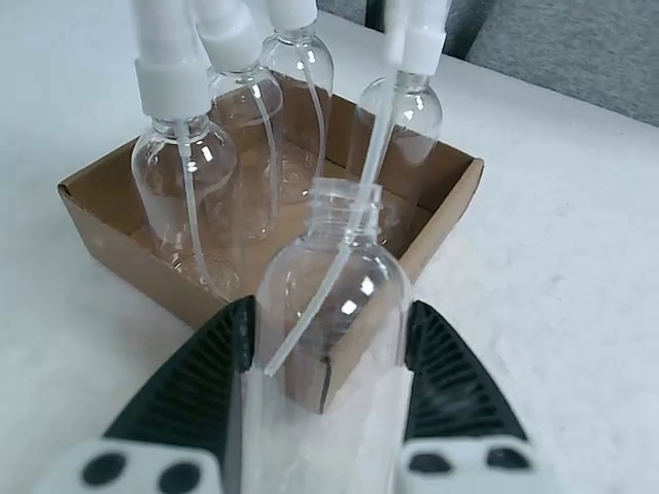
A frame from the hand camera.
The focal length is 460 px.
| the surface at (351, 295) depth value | 13.2 cm |
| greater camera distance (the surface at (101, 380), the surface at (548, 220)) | The surface at (548, 220) |
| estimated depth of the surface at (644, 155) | 36.1 cm |
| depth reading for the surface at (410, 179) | 23.2 cm |
